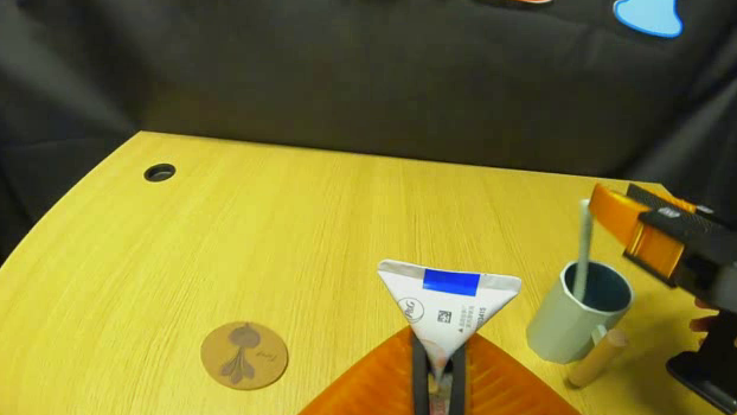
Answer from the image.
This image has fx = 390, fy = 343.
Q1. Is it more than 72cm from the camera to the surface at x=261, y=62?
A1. No

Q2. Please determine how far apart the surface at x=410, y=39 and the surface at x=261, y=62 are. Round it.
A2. 24cm

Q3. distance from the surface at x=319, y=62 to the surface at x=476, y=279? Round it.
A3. 52cm

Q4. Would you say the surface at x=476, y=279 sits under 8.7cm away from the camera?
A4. No

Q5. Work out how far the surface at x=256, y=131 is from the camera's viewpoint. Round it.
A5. 64cm

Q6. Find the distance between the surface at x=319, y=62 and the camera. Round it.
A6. 55cm

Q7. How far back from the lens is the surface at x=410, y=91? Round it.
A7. 58cm

